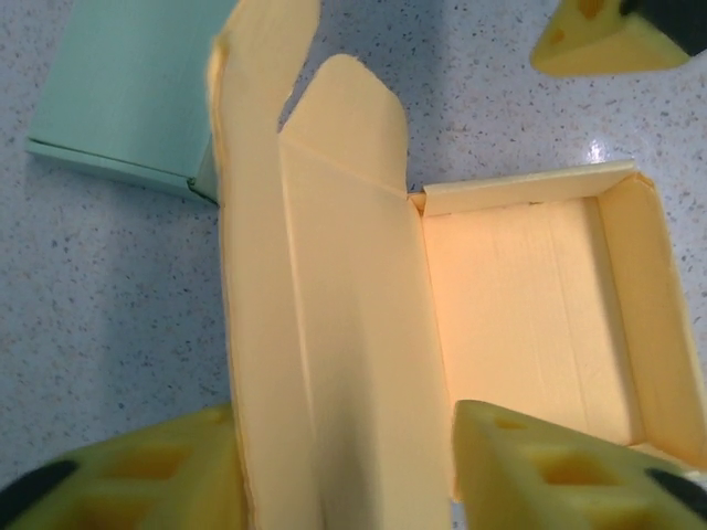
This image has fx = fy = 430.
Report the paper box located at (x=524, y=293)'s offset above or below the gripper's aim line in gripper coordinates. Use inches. Down 1.9 inches
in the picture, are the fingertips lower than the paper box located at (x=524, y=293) Yes
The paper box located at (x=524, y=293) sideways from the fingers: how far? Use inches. Right 3.6 inches
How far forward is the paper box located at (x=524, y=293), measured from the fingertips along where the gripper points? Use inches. Approx. 5.4 inches
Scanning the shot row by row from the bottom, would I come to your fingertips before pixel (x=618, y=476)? No
